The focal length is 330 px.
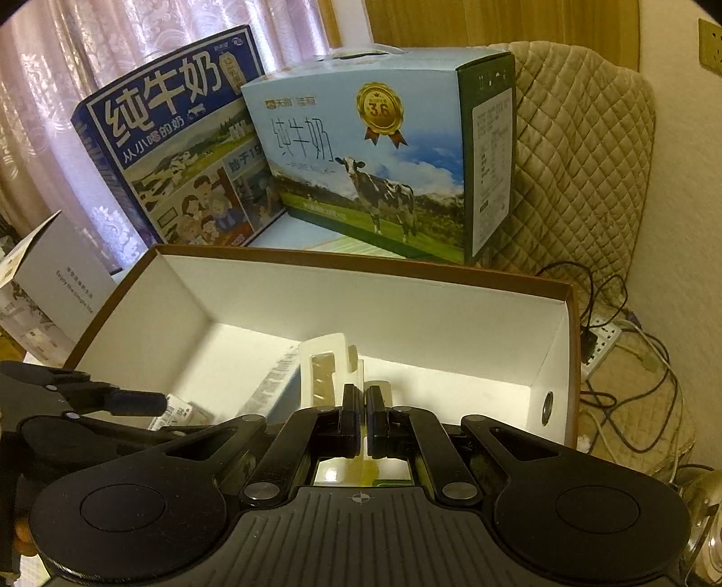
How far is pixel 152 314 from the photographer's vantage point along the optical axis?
28.3 cm

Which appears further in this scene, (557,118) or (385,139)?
(557,118)

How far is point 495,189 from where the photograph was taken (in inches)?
11.39

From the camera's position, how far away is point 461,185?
24.1 centimetres

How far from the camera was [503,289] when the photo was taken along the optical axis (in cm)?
16.9

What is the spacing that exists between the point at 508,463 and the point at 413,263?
134 millimetres

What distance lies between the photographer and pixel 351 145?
284 mm

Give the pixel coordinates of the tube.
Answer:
(275, 379)

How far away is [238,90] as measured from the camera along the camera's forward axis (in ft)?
1.058

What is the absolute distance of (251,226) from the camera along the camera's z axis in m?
0.428

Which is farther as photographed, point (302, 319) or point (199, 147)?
point (199, 147)

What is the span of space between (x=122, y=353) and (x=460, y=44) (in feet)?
1.733

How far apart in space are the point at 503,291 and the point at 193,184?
34.3cm

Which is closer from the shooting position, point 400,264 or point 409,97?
point 400,264

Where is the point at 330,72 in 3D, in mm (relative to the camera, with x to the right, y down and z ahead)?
(-26, -204, 234)

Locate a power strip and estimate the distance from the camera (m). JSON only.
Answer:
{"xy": [605, 334], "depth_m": 0.539}

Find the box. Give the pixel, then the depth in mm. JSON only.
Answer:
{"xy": [406, 316], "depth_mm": 219}

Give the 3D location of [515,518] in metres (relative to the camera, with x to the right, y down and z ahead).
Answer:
(0.027, 0.036, 0.047)

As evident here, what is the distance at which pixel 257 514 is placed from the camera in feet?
0.163

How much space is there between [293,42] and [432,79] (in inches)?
40.11
